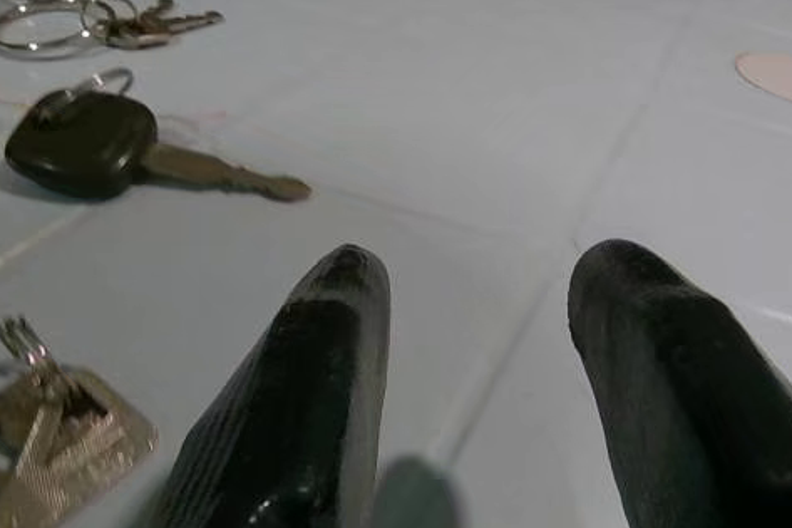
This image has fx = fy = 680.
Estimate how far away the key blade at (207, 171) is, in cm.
18.2
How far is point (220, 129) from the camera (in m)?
0.20
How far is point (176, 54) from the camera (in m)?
0.23
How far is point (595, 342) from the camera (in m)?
0.10
